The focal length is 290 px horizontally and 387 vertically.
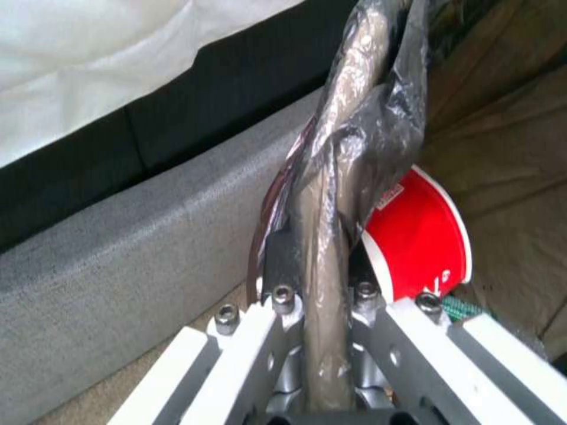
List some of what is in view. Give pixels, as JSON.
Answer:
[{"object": "red paper cup", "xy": [423, 236]}]

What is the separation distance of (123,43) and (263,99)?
177 mm

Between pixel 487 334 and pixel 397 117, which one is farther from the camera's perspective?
pixel 397 117

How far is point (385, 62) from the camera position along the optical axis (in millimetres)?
120

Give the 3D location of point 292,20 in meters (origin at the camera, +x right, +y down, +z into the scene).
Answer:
(0.012, -0.159, 0.310)

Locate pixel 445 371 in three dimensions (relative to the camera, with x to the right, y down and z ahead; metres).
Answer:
(0.039, 0.028, 0.069)

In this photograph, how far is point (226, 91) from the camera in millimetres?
300

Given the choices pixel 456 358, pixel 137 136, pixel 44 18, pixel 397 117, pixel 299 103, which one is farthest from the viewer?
pixel 299 103

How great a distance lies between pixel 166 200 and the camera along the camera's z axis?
289 mm

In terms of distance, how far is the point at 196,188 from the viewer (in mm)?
300

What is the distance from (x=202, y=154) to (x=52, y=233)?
0.488 feet

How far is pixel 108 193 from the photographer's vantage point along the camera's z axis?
280 mm

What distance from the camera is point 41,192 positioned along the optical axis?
24.1 centimetres

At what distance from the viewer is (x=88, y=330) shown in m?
0.30

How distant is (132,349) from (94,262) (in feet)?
0.44

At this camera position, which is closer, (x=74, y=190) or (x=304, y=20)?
(x=74, y=190)

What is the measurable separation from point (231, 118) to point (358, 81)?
23.0 cm

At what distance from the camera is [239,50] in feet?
0.93
